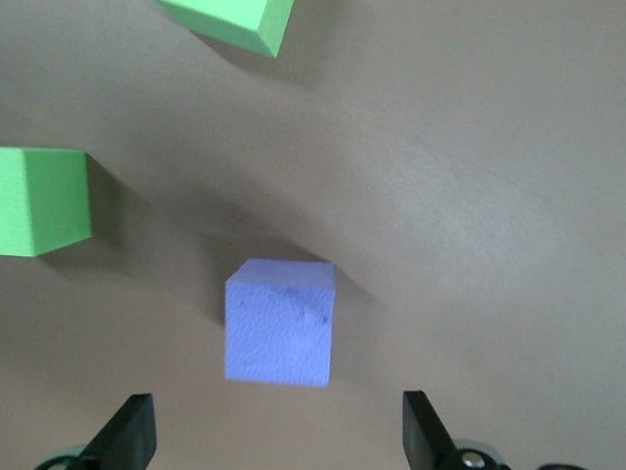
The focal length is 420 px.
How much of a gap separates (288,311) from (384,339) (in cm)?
9.5

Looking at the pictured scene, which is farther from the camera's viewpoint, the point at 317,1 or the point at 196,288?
the point at 196,288

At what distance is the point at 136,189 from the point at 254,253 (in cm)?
8.9

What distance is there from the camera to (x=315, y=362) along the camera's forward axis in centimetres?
22.8

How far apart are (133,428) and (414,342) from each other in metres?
0.20

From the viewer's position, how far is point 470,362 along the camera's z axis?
0.947 feet

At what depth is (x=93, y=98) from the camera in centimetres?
27.0

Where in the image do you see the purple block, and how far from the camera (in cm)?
(279, 321), 22.5 cm

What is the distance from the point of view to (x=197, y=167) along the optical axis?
274mm

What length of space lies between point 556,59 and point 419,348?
0.652 feet

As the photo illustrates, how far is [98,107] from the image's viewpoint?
27.1 cm

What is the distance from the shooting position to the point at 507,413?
0.29 m

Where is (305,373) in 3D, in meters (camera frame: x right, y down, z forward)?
(-0.004, 0.076, 0.229)

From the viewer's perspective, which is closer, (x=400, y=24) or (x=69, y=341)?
(x=400, y=24)

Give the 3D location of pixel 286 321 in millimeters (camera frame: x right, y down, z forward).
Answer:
(-14, 46, 225)

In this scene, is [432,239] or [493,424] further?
[493,424]

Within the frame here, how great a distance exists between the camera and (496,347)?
28.6 centimetres

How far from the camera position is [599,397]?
28.8cm
